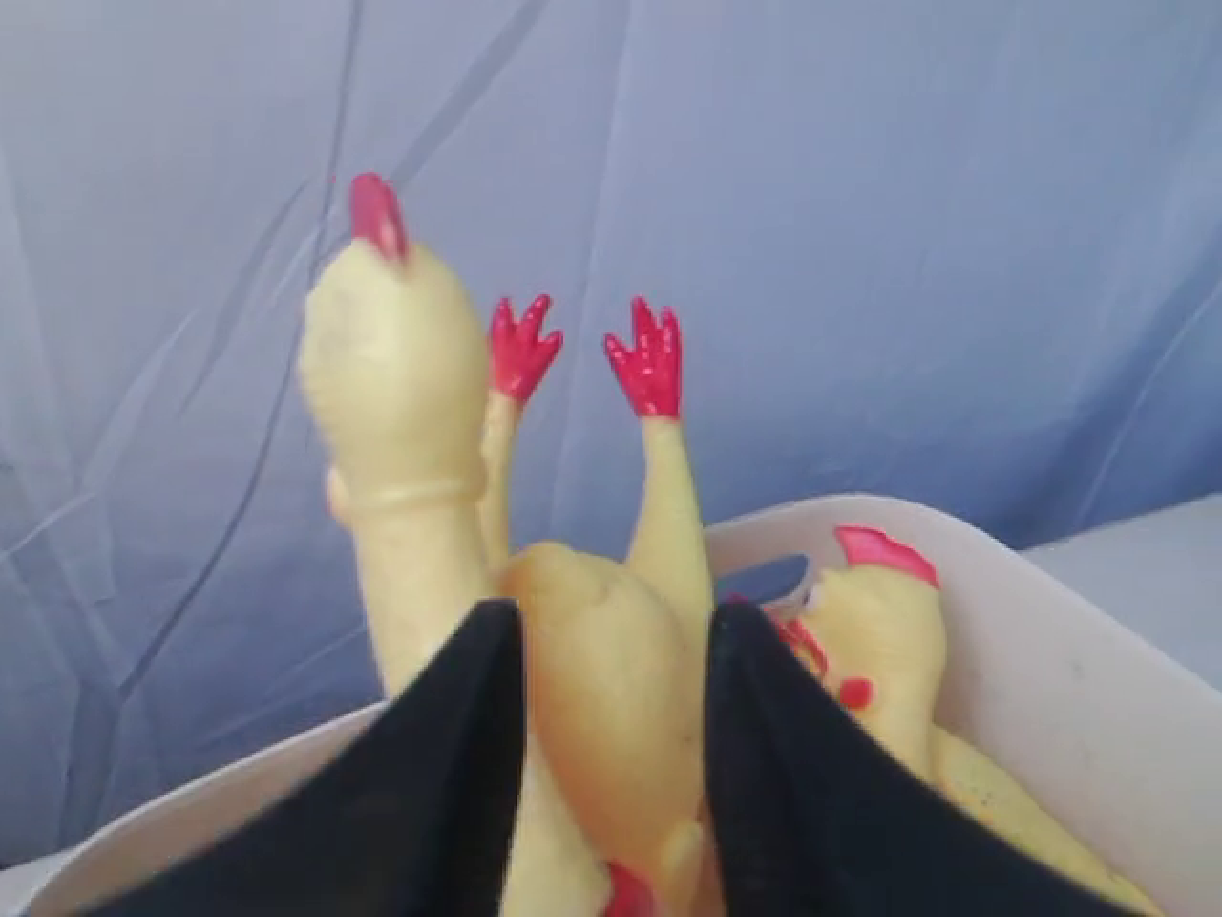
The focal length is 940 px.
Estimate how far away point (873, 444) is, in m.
0.684
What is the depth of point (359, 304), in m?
0.180
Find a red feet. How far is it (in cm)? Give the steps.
Pixel: (652, 367)
Opposite edges: (608, 357), (680, 357)
Size in pixels = 680 - 608 = 72 px
Real size ~ 2.6 cm
Depth = focal length * real size / size in pixels = 940 * 2.6 / 72 = 33.9 cm
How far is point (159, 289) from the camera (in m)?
0.405
